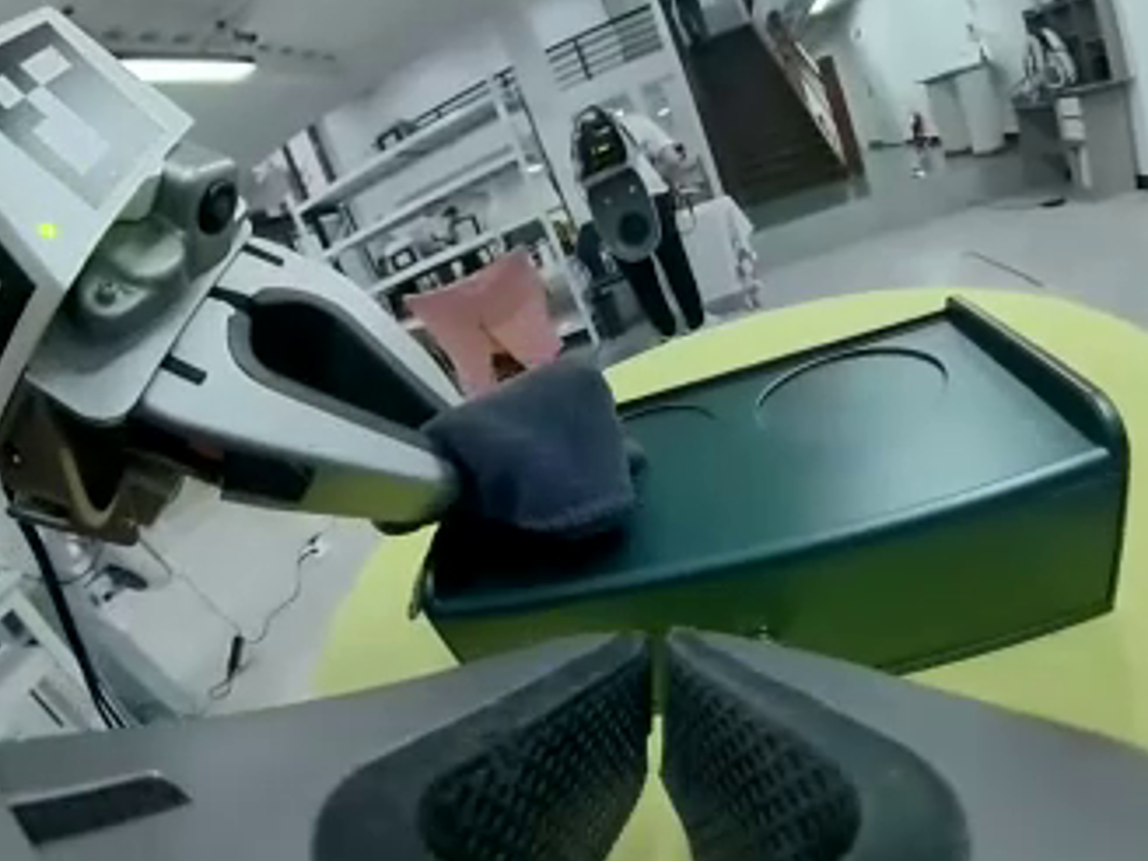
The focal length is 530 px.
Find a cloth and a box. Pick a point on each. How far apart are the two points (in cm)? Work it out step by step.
Cloth: at (540, 449), depth ≈ 18.0 cm
Box: at (838, 463), depth ≈ 18.7 cm
Gap across the image ≈ 10.7 cm
Depth gap = 18.7 − 18.0 = 0.7 cm
Distance = √(gap across the image² + depth gap²) = √(10.7² + 0.7²) = 10.7 cm
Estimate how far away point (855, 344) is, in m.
0.26
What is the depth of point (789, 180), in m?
5.89
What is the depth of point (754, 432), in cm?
22.6
